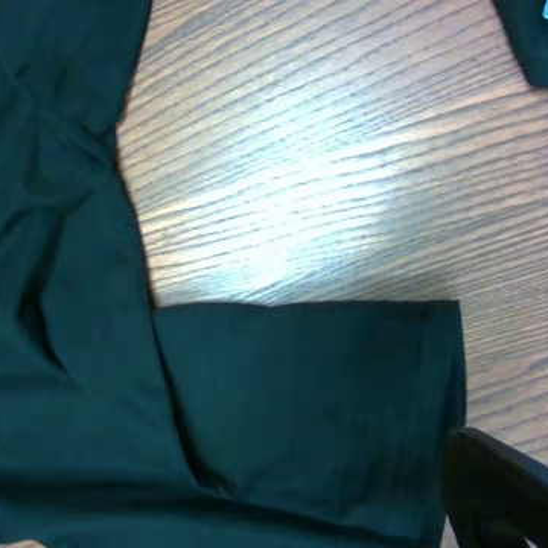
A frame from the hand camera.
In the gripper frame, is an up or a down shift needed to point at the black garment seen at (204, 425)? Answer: down
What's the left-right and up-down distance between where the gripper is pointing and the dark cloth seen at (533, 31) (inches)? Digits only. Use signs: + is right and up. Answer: [+7.4, +3.2]
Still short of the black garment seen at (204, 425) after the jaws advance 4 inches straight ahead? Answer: yes
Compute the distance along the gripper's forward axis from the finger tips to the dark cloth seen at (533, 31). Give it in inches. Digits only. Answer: 9.7
